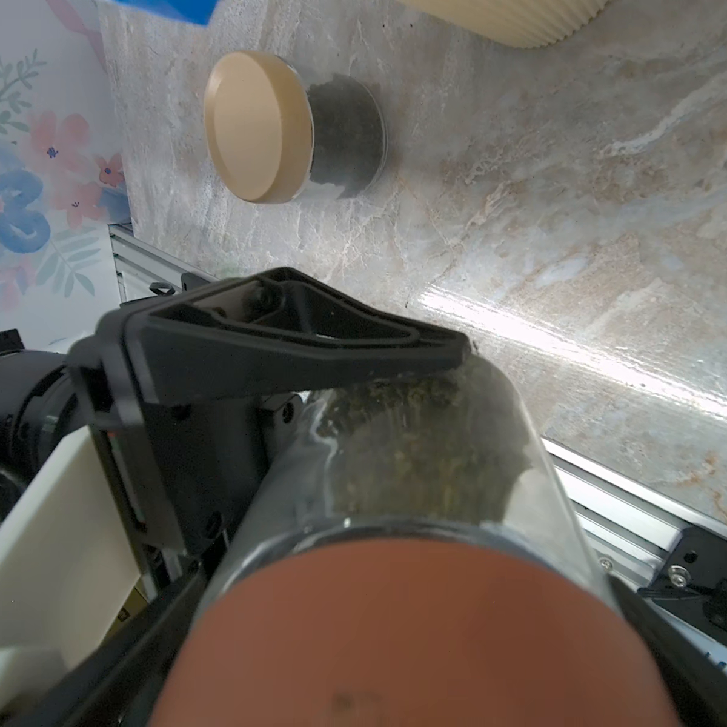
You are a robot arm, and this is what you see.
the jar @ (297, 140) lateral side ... Left
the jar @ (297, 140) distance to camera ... 0.25m
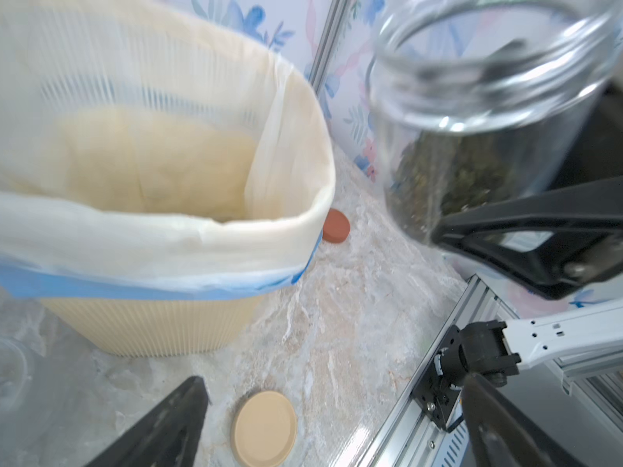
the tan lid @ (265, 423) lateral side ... Left
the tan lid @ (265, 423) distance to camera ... 0.35m
